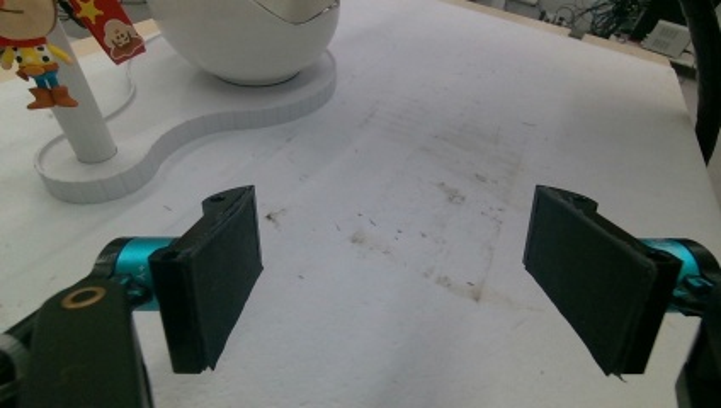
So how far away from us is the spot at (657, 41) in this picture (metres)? About 2.27 m.
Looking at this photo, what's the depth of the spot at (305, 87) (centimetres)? About 30 cm.
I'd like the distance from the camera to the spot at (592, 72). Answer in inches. About 18 in.
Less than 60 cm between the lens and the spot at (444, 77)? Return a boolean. True
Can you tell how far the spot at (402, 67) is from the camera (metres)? About 0.39 m.
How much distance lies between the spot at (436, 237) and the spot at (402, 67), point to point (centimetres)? About 24 cm.
